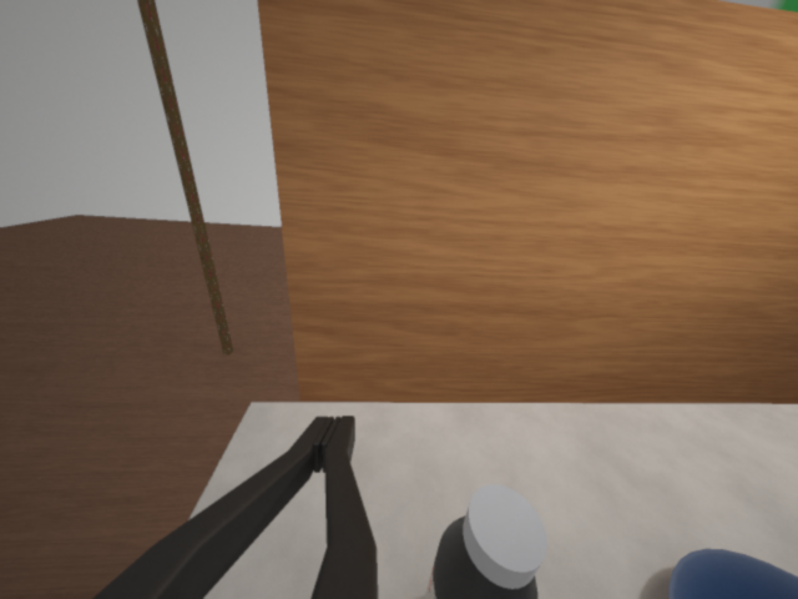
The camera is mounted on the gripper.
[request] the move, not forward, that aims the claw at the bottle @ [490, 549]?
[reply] Move 2.6 inches right and 1.1 inches down to align with the bottle @ [490, 549].
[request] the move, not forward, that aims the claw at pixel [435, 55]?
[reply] Move 2.9 inches right and 14.5 inches up to align with pixel [435, 55].
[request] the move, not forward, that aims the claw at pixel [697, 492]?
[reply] Move 12.4 inches right and 4.9 inches down to align with pixel [697, 492].
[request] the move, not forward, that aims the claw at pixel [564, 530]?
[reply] Move 6.5 inches right and 5.1 inches down to align with pixel [564, 530].
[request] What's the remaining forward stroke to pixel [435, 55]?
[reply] 9.1 inches along the approach axis.
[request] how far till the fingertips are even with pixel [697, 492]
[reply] Pixel [697, 492] is 5.1 inches ahead.
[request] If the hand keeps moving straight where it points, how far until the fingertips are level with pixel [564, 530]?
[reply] Close to 3.5 inches.
